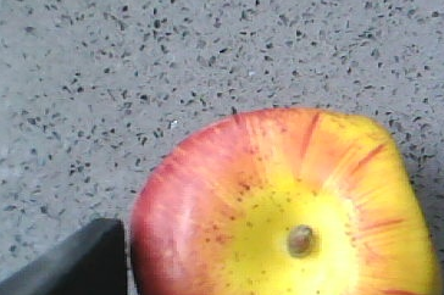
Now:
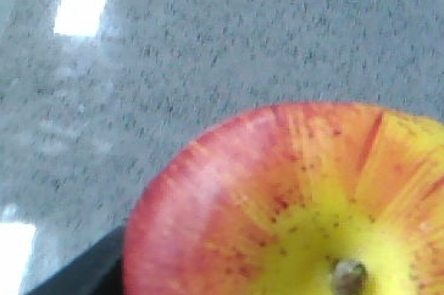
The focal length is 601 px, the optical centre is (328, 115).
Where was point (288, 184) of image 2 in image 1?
moved
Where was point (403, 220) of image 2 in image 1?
moved
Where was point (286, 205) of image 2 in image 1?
moved
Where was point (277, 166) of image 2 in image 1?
moved
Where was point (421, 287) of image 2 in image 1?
moved
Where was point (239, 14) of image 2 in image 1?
out of view
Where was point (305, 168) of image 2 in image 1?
moved
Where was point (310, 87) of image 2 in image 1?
[151, 105]
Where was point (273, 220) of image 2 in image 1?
moved
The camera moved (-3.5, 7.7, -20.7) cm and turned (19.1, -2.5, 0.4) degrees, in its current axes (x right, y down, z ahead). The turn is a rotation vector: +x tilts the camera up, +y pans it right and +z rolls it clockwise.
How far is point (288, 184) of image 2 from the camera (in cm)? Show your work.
Same point in image 1: it moved, so can't triangulate
Depth by eye: about 9.3 cm
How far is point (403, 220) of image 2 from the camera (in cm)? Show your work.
Same point in image 1: it moved, so can't triangulate
Depth by eye: about 9.4 cm
